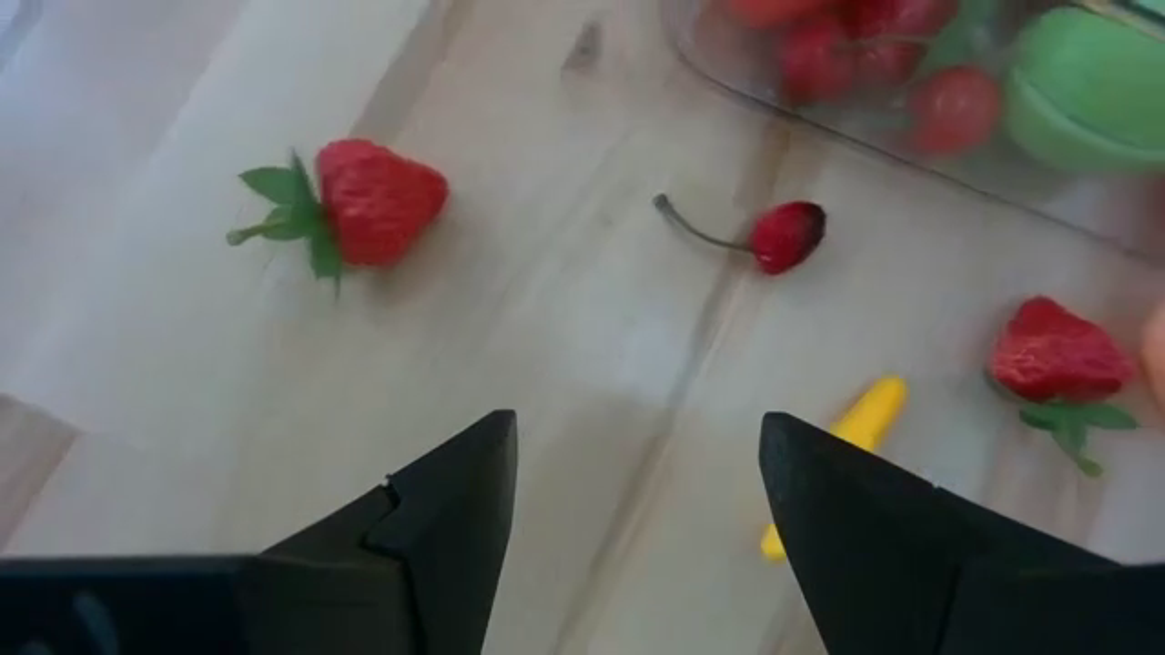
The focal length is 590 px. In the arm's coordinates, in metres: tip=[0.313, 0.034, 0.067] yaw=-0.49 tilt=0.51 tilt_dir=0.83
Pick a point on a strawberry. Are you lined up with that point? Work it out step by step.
Strawberry: pixel (1062, 366)
Going straight down, the gripper lands at: (593, 430)
Offset right in the picture ≈ 0.132 m
Offset up in the picture ≈ 0.017 m
Picture right, in the arm's axes = (cos(yaw), sin(yaw)) = (cos(-0.49), sin(-0.49)) = (0.882, -0.471)
Picture up, in the arm's axes = (-sin(yaw), cos(yaw)) = (0.471, 0.882)
Move = offset right × picture right + offset up × picture up = 0.132 × (0.882, -0.471) + 0.017 × (0.471, 0.882) = (0.124, -0.047) m
New position = tip + move = (0.313, 0.034) + (0.124, -0.047) = (0.437, -0.013) m
Length of the move = √(0.124² + (-0.047)²) = 0.133 m
Lined up (within 0.02 m)? 0.133 ≥ 0.02, so no
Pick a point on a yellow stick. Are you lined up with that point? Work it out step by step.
Yellow stick: pixel (863, 426)
Going straight down, the gripper lands at: (593, 430)
Offset right in the picture ≈ 0.079 m
Offset up in the picture ≈ 0.000 m
Picture right, in the arm's axes = (cos(yaw), sin(yaw)) = (cos(-0.49), sin(-0.49)) = (0.882, -0.471)
Picture up, in the arm's axes = (-sin(yaw), cos(yaw)) = (0.471, 0.882)
Move = offset right × picture right + offset up × picture up = 0.079 × (0.882, -0.471) + 0.000 × (0.471, 0.882) = (0.070, -0.037) m
New position = tip + move = (0.313, 0.034) + (0.070, -0.037) = (0.383, -0.003) m
Length of the move = √(0.070² + (-0.037)²) = 0.079 m
Lined up (within 0.02 m)? 0.079 ≥ 0.02, so no
